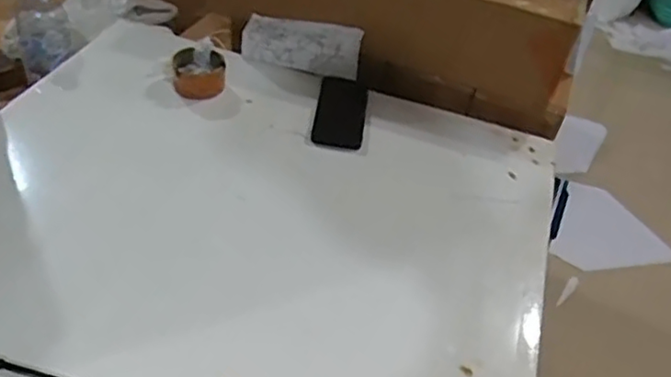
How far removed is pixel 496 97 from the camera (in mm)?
1039

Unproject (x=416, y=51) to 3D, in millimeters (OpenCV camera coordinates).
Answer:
(133, -224, 1041)

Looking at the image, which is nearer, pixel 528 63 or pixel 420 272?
pixel 420 272

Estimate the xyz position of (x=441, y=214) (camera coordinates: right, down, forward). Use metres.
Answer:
(0.143, 0.035, 0.859)

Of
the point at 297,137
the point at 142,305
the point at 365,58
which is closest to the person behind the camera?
the point at 142,305

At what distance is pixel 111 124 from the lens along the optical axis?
0.926 m

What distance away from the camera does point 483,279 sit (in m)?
0.785

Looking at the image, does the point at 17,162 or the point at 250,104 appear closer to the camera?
the point at 17,162

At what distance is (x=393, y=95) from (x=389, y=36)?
97 mm

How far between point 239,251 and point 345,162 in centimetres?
22.4

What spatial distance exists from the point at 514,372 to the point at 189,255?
0.396 metres

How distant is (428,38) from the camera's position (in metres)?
1.025

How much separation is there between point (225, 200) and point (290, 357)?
0.244 m

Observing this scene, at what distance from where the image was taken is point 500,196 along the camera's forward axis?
91.1 cm

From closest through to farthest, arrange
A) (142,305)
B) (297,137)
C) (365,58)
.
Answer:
(142,305)
(297,137)
(365,58)

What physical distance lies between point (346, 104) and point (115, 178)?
38.3 centimetres

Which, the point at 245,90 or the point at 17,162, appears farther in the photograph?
the point at 245,90

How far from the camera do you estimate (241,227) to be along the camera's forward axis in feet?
2.624

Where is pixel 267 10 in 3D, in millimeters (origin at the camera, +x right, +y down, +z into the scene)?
(-122, -318, 1140)

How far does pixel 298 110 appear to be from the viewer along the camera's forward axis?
1.012m

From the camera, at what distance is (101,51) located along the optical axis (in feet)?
3.498

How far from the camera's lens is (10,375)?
0.626m

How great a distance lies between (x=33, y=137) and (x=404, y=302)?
543 mm
